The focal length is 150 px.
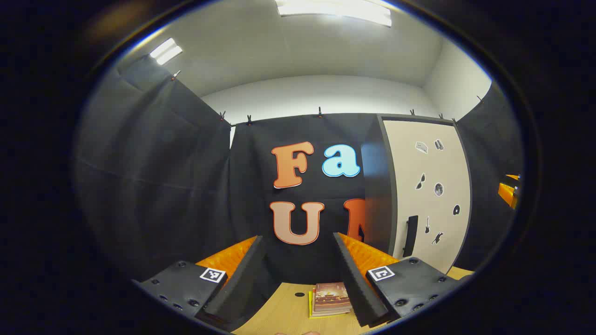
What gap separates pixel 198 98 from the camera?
2.192 feet

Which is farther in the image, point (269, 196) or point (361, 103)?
point (361, 103)

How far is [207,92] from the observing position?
6.579ft

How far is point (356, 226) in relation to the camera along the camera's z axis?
27.49 inches

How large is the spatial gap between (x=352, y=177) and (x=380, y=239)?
0.474 m

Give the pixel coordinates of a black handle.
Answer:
(411,236)

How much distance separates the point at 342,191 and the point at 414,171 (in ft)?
1.535

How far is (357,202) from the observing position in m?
0.736

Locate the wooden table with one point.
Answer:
(284, 311)

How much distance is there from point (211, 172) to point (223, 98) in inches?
70.37

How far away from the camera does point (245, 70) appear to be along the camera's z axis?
165.9cm

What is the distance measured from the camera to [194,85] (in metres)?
1.694

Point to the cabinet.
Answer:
[430, 190]

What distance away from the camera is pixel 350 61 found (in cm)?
143.8

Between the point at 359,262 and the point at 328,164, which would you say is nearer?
the point at 359,262

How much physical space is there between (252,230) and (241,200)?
22.9 cm

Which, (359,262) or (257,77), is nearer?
(359,262)

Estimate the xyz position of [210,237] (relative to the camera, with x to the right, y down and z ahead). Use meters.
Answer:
(-0.492, 0.449, 0.652)

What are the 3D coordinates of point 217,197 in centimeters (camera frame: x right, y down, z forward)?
(-49.4, 20.5, 81.2)

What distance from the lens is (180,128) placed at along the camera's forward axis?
565mm
